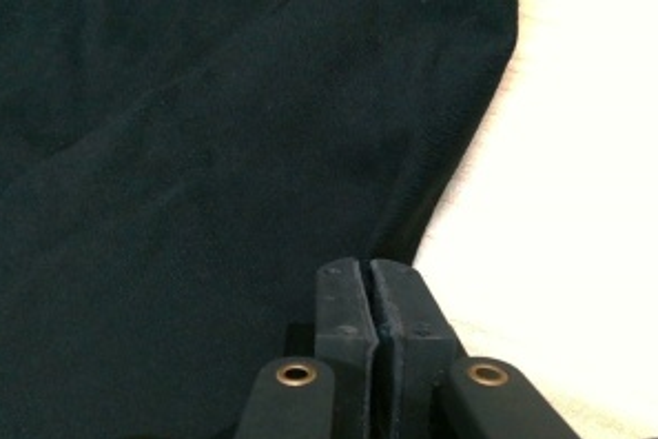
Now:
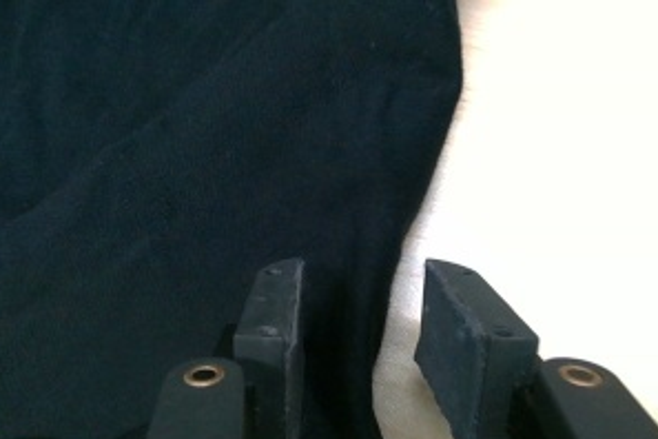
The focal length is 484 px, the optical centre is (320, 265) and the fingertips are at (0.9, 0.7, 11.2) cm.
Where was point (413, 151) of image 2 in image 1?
[455, 108]
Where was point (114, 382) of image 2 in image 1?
[137, 325]
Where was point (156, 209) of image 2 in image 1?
[193, 156]
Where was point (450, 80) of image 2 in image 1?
[504, 35]
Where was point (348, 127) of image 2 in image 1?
[392, 84]
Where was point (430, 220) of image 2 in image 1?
[460, 186]
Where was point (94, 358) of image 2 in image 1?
[124, 297]
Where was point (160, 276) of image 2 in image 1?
[194, 222]
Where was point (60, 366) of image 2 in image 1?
[85, 305]
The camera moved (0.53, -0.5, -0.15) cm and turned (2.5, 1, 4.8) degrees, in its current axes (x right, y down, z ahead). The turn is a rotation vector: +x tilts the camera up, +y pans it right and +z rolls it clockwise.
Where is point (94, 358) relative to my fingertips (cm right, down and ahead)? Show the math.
Match in image 1: (124, 297)
Lens distortion: small
Without the rotation = (124, 297) rotated by (-2.5, -1, -4.8) degrees = (117, 335)
Parallax in x = 117 - 94 = 23 px
Pixels from centre = 117 - 320 = -203 px
Depth = (focal length * move right - pixels from centre * move ahead) / parallax = (484 * 0.53 - (-203) * (-0.15)) / 23 = (256.52 - 30.45) / 23 = 226.07 / 23 = 9.8 cm
Right of the camera = (x - centre x) * depth / focal length = (94 - 320) * 9.8 / 484 = -4.6 cm
Down from the camera = (y - centre y) * depth / focal length = (358 - 265) * 9.8 / 484 = 1.9 cm
Offset = (right, down, depth) - fingertips = (-4.6, 1.9, 9.8) - (0.9, 0.7, 11.2) = (-5.5, 1.2, -1.4) cm
Between the fingers? no
